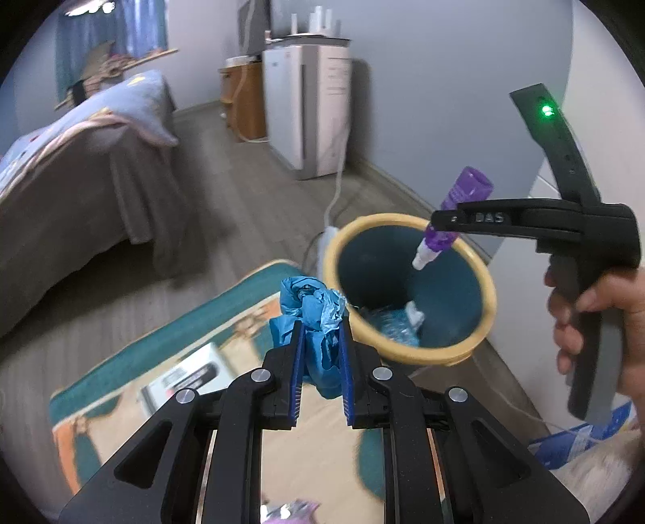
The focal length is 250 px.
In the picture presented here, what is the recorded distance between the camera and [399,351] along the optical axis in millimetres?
243

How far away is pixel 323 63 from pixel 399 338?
0.88m

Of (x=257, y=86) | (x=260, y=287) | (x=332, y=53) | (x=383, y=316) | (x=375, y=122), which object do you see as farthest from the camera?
(x=257, y=86)

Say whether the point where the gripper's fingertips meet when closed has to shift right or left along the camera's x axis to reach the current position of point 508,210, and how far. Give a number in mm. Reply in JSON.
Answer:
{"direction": "right", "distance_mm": 98}

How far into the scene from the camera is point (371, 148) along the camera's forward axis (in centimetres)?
91.3

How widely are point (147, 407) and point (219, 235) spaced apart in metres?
0.63

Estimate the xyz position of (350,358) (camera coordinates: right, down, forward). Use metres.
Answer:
(0.010, 0.034, 0.086)

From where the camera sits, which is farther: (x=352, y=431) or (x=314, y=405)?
(x=314, y=405)

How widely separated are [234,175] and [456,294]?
101.4 centimetres

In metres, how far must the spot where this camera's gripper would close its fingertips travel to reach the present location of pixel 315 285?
0.03

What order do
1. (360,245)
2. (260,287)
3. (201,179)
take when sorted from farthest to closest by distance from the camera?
(201,179) > (360,245) > (260,287)

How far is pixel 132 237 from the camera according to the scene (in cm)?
49.0

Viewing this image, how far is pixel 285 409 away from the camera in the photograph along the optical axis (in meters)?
0.06

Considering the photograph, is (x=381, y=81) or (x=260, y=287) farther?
(x=381, y=81)

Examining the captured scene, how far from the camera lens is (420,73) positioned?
0.54 metres

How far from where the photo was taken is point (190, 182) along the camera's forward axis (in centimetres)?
99.8

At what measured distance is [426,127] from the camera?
0.63m

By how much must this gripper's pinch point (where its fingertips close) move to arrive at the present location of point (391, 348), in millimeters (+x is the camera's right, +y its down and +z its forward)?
(72, 52, 114)

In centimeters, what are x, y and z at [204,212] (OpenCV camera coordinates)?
(-44.2, -19.9, 83.7)

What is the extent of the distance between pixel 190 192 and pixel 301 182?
492 millimetres

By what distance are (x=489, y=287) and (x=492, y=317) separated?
0.181 ft

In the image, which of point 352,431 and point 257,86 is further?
point 257,86

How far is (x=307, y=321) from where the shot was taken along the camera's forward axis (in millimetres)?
123

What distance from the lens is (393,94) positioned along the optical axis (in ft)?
2.22

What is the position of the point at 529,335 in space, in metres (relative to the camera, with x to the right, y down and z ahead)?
(0.452, 0.153, 0.387)

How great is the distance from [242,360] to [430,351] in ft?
0.70

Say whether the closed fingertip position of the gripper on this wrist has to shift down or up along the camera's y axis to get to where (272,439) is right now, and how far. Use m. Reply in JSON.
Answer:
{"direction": "down", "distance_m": 0.147}
